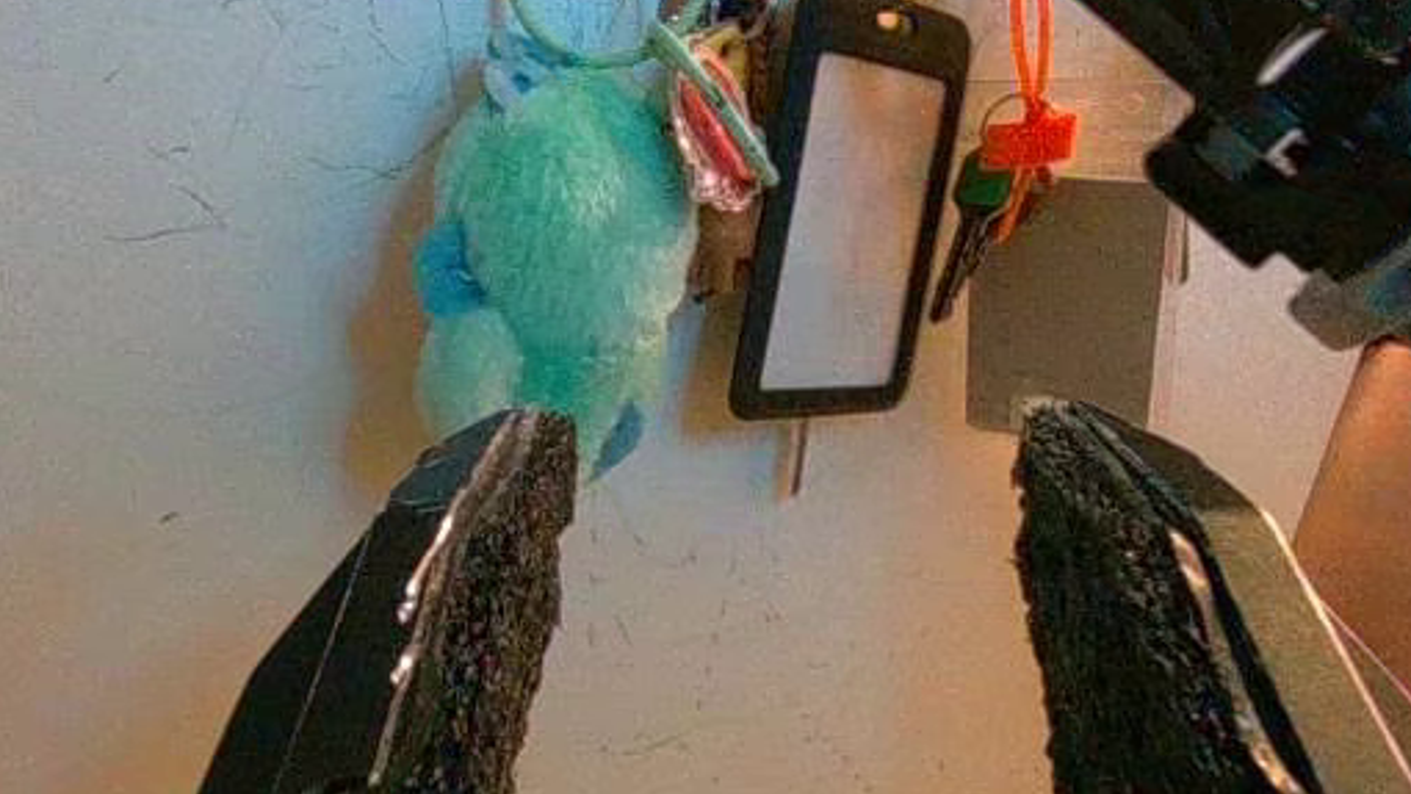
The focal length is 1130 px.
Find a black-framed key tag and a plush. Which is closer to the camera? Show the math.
Black-framed key tag: at (881, 62), depth ≈ 21.0 cm
Plush: at (554, 255), depth ≈ 16.4 cm
Compare the depths: 16.4 < 21.0
Closer: plush
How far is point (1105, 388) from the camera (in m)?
0.243
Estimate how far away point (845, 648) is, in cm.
26.8
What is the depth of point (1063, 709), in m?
0.093
